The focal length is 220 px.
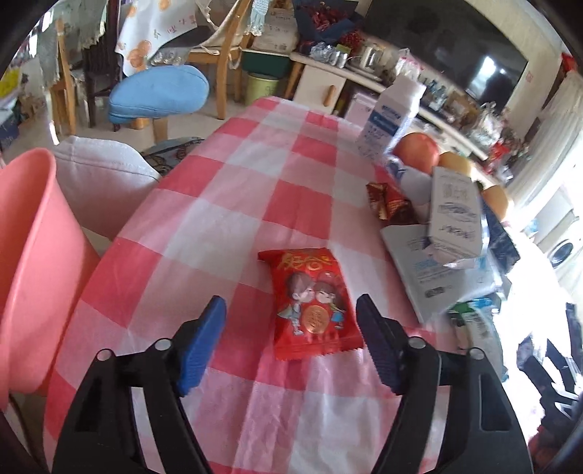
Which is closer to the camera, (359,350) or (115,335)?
(115,335)

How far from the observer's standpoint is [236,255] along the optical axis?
16.2 cm

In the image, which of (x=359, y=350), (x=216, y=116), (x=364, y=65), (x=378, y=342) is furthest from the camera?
(x=216, y=116)

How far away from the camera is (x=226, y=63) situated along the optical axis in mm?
852

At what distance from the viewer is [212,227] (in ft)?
0.560

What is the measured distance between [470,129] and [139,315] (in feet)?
5.753

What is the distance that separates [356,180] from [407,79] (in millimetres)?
154

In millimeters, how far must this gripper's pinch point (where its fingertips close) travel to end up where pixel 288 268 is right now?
25

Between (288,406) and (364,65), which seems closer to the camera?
(288,406)

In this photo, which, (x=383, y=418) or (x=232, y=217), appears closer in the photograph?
(x=383, y=418)

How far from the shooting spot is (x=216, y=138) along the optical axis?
24.6 centimetres

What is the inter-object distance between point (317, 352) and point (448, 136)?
1572 millimetres

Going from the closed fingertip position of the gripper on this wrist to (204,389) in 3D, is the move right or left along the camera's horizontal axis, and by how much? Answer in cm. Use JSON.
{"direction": "left", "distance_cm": 5.2}

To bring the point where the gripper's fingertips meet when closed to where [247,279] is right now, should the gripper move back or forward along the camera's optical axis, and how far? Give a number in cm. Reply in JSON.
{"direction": "forward", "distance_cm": 2.4}

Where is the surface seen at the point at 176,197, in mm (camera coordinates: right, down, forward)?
(-103, -38, 177)

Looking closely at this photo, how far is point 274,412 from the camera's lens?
106 mm

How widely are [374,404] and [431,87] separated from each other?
170.2 centimetres

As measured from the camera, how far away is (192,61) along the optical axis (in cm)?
80.6

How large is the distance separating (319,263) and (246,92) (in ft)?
4.877

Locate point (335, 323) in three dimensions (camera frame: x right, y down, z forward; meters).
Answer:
(0.026, 0.050, 0.129)

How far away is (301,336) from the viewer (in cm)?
12.2

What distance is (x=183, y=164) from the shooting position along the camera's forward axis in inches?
8.03

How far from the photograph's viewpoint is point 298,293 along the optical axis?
13.8 cm

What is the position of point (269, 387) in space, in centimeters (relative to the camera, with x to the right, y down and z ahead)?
(-1.5, 8.8, 11.5)

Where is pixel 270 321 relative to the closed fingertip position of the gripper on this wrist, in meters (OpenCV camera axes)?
(-0.015, 0.018, 0.010)

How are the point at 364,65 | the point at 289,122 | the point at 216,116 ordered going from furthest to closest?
1. the point at 216,116
2. the point at 364,65
3. the point at 289,122

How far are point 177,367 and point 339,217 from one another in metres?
0.188
